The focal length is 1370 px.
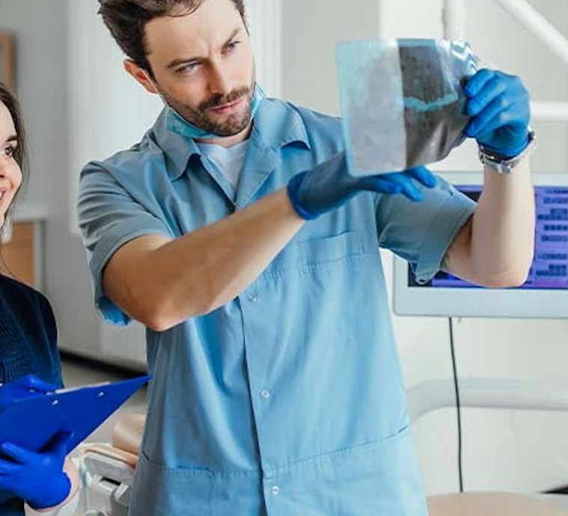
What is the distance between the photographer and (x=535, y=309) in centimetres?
284

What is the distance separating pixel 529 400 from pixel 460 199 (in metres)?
1.45

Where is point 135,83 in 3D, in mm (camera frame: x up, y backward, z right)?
(675, -5283, -572)

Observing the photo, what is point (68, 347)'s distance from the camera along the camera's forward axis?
6506 millimetres

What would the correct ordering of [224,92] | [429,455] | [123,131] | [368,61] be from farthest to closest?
1. [123,131]
2. [429,455]
3. [224,92]
4. [368,61]

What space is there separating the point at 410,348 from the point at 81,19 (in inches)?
103

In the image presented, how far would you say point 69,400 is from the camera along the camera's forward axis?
1384mm

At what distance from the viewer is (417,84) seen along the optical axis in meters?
1.19

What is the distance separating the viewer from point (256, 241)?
1.24 m

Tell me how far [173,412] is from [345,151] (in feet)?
1.38

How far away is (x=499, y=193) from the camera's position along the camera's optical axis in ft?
4.38

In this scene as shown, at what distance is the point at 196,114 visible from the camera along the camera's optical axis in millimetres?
1423

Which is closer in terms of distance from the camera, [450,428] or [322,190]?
[322,190]

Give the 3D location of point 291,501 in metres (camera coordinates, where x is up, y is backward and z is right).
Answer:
(-0.25, -1.42, 0.01)

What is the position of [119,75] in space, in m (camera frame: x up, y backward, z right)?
(0.72, -5.36, -0.65)

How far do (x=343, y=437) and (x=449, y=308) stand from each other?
1.42 meters

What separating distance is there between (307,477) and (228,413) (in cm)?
11

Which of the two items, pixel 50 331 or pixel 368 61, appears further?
pixel 50 331

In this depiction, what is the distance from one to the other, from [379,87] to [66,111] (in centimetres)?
535

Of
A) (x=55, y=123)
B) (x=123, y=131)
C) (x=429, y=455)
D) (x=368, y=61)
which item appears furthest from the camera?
(x=55, y=123)

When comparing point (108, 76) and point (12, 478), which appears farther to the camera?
point (108, 76)

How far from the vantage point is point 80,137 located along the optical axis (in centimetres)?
550

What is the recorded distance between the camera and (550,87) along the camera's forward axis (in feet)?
12.5
